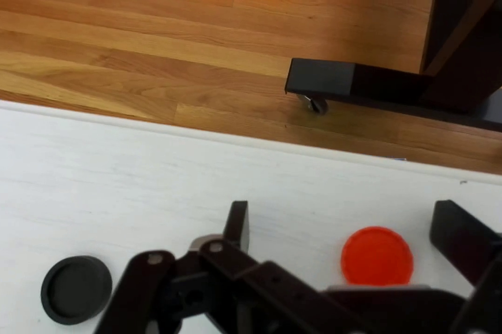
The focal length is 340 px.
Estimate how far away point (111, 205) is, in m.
0.17
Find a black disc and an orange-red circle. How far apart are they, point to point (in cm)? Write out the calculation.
Black disc: at (76, 289), depth ≈ 16.2 cm
Orange-red circle: at (378, 261), depth ≈ 15.3 cm
Offset in the image plane ≈ 14.1 cm
Depth offset = 16.2 − 15.3 = 0.9 cm
Distance = √(offset in the image plane² + depth offset²) = √(14.1² + 0.9²) = 14.1 cm
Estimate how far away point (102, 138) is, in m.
0.18
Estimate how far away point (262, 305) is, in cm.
8.7
